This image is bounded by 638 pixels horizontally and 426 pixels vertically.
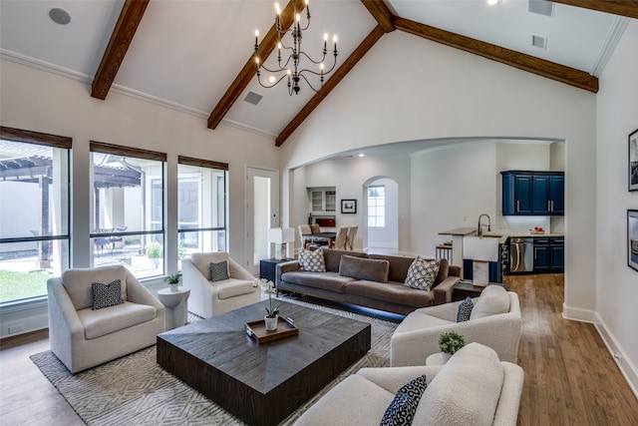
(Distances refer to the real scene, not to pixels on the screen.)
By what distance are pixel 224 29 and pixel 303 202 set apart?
258 inches

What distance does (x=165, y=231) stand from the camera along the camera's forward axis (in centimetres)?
507

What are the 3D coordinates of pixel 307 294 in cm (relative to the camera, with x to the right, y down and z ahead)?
(-18, 127, 480)

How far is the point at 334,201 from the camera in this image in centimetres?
1048

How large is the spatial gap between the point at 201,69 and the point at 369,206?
26.9ft

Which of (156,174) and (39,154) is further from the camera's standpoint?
(156,174)

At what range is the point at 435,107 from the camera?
195 inches

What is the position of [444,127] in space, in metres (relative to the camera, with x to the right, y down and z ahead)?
(1.98, -1.36, 4.88)

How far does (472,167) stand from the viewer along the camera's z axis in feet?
25.4

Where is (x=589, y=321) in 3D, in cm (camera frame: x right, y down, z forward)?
(350, 140, 398)

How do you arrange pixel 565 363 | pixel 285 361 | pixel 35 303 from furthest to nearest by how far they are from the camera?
1. pixel 35 303
2. pixel 565 363
3. pixel 285 361

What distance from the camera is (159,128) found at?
4941 millimetres

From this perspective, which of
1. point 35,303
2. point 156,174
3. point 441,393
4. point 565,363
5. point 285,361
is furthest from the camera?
point 156,174

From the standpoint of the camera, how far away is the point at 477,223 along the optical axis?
7.65m

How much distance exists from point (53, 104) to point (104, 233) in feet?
5.75

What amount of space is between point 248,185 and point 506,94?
481 centimetres

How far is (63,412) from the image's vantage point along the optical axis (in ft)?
7.39

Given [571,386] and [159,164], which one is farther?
[159,164]

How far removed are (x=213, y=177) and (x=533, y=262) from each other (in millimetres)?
7028

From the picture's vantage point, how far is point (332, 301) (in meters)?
4.80

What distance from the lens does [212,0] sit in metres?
3.97

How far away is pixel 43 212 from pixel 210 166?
8.22 ft
